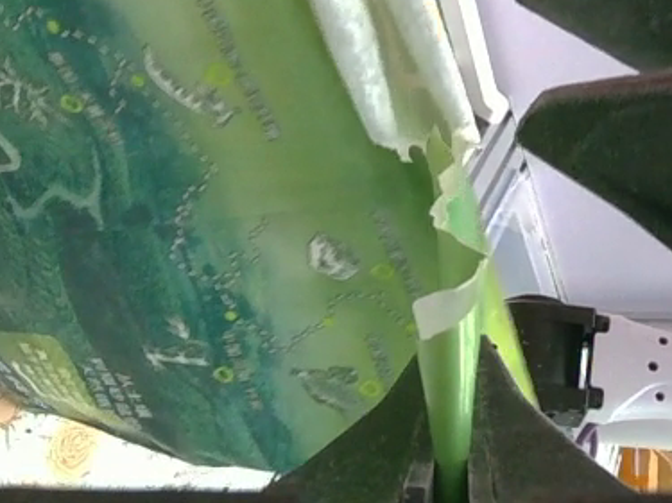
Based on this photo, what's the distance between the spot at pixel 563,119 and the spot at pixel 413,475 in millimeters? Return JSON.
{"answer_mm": 89}
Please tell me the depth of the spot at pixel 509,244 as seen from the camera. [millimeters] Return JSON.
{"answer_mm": 746}
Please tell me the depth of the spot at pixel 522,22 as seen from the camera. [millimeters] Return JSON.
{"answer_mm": 690}
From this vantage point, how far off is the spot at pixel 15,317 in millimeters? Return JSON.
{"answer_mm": 270}
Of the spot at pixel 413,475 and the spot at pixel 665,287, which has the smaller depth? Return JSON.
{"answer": "spot at pixel 413,475"}
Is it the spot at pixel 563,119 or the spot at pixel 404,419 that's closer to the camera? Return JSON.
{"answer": "spot at pixel 404,419"}
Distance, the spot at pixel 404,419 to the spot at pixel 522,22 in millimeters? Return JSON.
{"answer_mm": 659}
